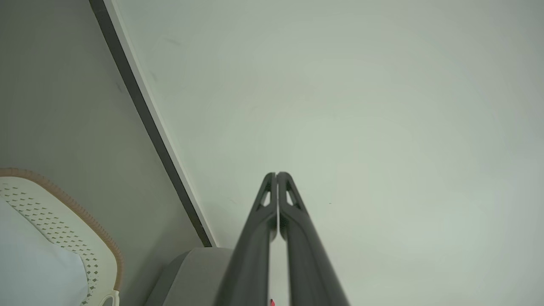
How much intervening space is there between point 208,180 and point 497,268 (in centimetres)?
140.8

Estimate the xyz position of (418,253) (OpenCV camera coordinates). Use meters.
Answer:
(0.656, 0.412, 0.907)

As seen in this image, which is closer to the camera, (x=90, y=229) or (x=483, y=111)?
(x=90, y=229)

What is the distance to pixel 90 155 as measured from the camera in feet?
1.623

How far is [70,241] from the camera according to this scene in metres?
0.363

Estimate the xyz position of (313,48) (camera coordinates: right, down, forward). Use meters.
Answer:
(0.105, -0.294, 0.532)

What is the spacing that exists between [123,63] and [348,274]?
1258 mm

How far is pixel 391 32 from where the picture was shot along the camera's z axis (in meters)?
0.498

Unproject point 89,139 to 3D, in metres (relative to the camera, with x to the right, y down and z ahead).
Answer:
(-0.453, -0.055, 0.494)

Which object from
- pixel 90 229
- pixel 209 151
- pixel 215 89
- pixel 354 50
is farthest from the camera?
pixel 209 151

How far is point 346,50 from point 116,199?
28.85 inches

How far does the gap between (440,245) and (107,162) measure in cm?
126.7

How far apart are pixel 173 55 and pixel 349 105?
0.516m

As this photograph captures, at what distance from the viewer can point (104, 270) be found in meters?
0.386

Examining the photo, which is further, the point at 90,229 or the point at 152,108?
the point at 152,108

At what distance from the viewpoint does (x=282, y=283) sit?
104.8cm

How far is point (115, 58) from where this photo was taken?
0.570m

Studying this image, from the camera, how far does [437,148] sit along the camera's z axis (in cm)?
64.1

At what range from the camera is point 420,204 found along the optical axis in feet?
2.500

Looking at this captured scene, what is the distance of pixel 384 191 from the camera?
75.0 cm

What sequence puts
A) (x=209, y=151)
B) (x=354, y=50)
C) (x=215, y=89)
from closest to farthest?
(x=354, y=50), (x=215, y=89), (x=209, y=151)

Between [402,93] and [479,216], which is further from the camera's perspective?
[479,216]

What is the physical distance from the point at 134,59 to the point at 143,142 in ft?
0.831
